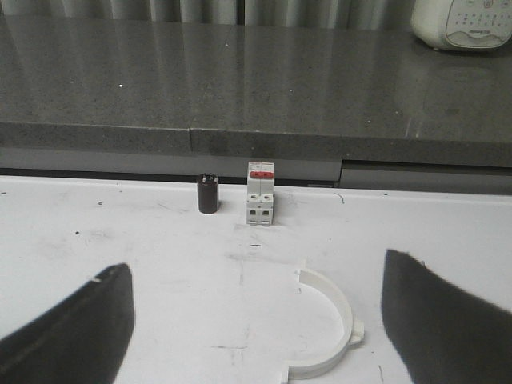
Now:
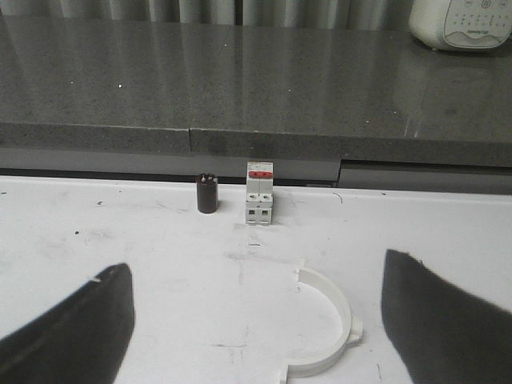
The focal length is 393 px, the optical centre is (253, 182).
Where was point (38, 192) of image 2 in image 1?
[38, 192]
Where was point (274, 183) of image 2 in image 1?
[275, 183]
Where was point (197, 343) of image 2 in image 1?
[197, 344]
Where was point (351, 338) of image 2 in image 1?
[352, 340]
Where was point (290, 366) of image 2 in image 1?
[290, 368]
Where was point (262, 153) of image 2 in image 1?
[263, 153]
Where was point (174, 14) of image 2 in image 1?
[175, 14]
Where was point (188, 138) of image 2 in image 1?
[189, 138]
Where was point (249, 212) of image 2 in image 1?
[250, 212]
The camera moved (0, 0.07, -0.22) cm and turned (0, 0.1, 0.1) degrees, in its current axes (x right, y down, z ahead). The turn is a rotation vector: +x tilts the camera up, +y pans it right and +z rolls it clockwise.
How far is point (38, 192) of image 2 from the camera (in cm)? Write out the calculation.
In image 1: (38, 192)
Lens distortion: small
With the camera's turn undone = (38, 192) rotated by (0, -0.1, -0.1) degrees = (37, 192)
Shift in x = 37 - 38 = -1 px, too small to triangulate
Depth ~ 58.8 cm
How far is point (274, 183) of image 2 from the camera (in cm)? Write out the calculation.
In image 1: (275, 183)
Lens distortion: small
With the camera's turn undone = (275, 183) rotated by (0, -0.1, -0.1) degrees = (274, 183)
Shift in x = 274 - 274 = 0 px, too small to triangulate
Depth ~ 62.9 cm
